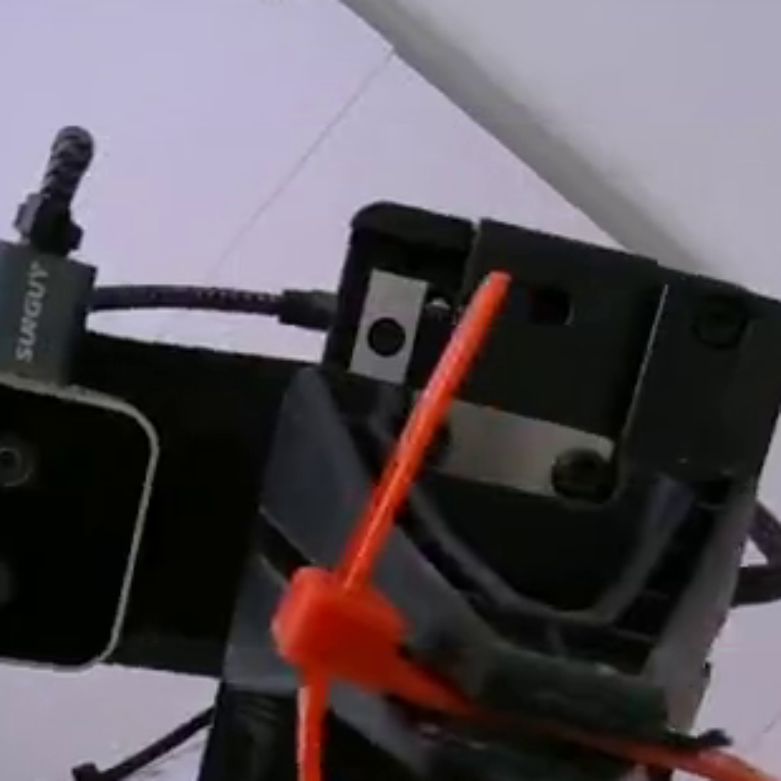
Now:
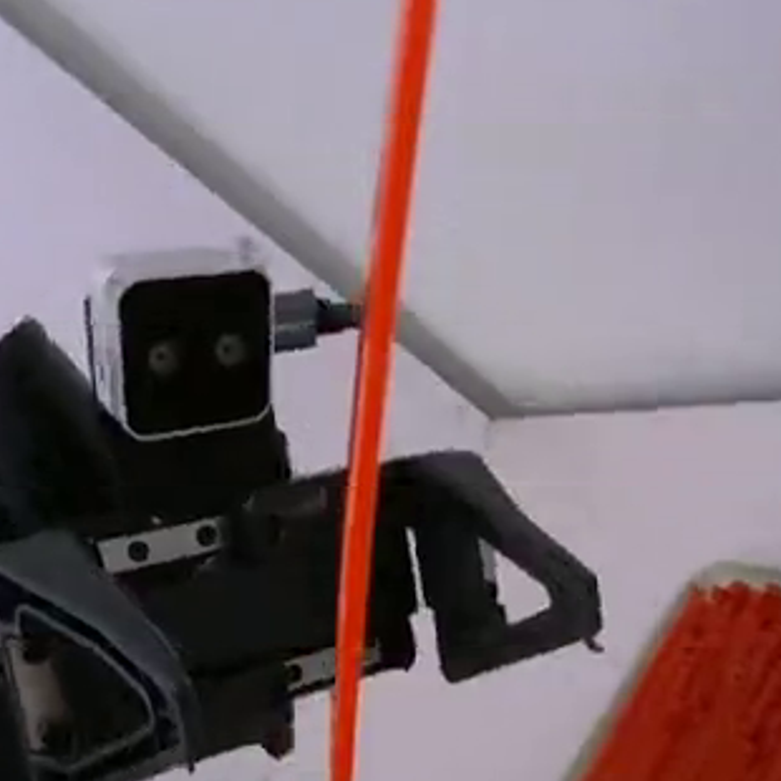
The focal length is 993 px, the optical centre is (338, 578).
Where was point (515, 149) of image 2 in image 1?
out of view
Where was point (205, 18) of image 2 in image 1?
[659, 55]
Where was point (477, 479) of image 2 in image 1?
moved
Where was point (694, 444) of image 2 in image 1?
out of view
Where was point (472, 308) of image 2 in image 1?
out of view
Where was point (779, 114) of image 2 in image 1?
out of view
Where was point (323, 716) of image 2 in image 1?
out of view
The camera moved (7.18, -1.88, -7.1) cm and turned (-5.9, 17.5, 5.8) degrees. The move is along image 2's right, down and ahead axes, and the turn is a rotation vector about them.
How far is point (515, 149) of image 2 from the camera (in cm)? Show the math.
Match in image 1: out of view, so can't triangulate
Depth by eye ≈ 63.4 cm
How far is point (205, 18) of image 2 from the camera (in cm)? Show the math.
Match in image 1: (659, 55)
Lens distortion: small
Corrected for the turn = (659, 55) rotated by (5.9, -17.5, -5.8) degrees = (295, -73)
Disparity in y = -73 - 18 = -91 px
Pixels from centre = -73 - 578 = -651 px
Depth = (focal length * move down - pixels from centre * move ahead) / disparity = (993 * (-1.88) - (-651) * (-7.1)) / (-91) = (-1866.84 - 4622.1) / (-91) = -6488.94 / (-91) = 71.3 cm
